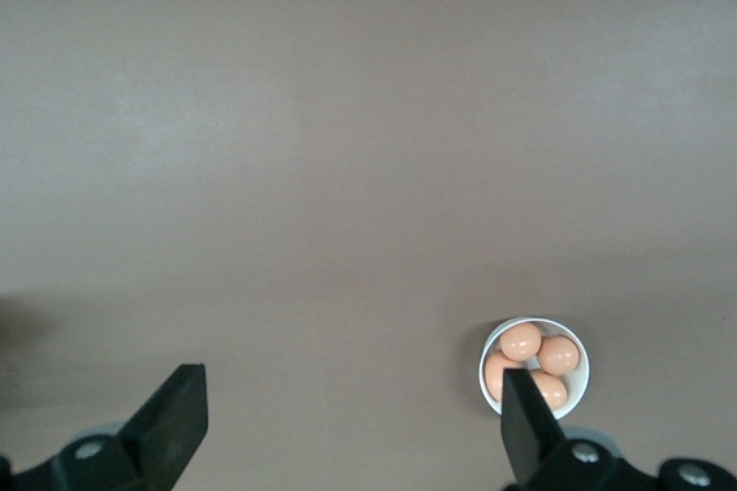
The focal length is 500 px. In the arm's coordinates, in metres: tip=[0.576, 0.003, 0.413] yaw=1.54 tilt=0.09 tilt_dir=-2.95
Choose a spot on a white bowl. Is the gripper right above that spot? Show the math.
White bowl: pixel (575, 381)
Where the gripper would land: (386, 236)
Offset right in the picture ~ 0.200 m
Offset up in the picture ~ -0.154 m
Picture right, in the arm's axes = (cos(yaw), sin(yaw)) = (cos(1.54), sin(1.54)) = (0.031, 1.000)
Picture up, in the arm's axes = (-sin(yaw), cos(yaw)) = (-1.000, 0.031)
Move = offset right * picture right + offset up * picture up = 0.200 * (0.031, 1.000) + (-0.154) * (-1.000, 0.031) = (0.160, 0.195) m
Target = tip + move = (0.576, 0.003) + (0.160, 0.195) = (0.736, 0.198) m
Length of the move = sqrt(0.160**2 + 0.195**2) = 0.252 m
Lined up (within 0.02 m)? 0.252 >= 0.02, so no
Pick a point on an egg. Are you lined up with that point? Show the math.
Egg: pixel (520, 342)
Where the gripper would land: (386, 236)
Offset right in the picture ~ 0.139 m
Offset up in the picture ~ -0.109 m
Picture right, in the arm's axes = (cos(yaw), sin(yaw)) = (cos(1.54), sin(1.54)) = (0.031, 1.000)
Picture up, in the arm's axes = (-sin(yaw), cos(yaw)) = (-1.000, 0.031)
Move = offset right * picture right + offset up * picture up = 0.139 * (0.031, 1.000) + (-0.109) * (-1.000, 0.031) = (0.113, 0.136) m
Target = tip + move = (0.576, 0.003) + (0.113, 0.136) = (0.689, 0.139) m
Length of the move = sqrt(0.113**2 + 0.136**2) = 0.177 m
Lined up (within 0.02 m)? 0.177 >= 0.02, so no
